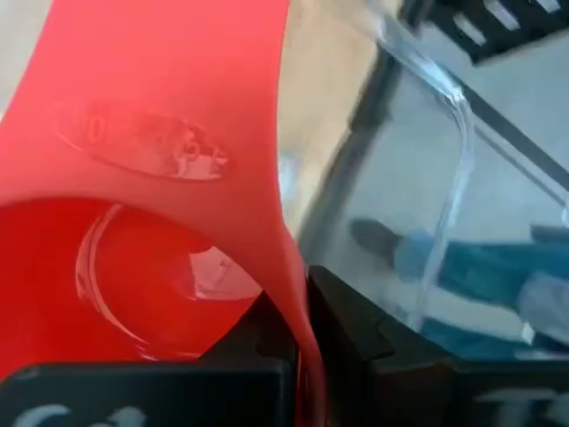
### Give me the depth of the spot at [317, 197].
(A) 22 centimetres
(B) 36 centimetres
(A) 22 centimetres

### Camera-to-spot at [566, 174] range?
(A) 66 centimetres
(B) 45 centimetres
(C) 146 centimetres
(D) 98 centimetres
(C) 146 centimetres

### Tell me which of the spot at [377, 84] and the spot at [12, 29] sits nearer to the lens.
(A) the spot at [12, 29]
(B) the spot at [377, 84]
(A) the spot at [12, 29]

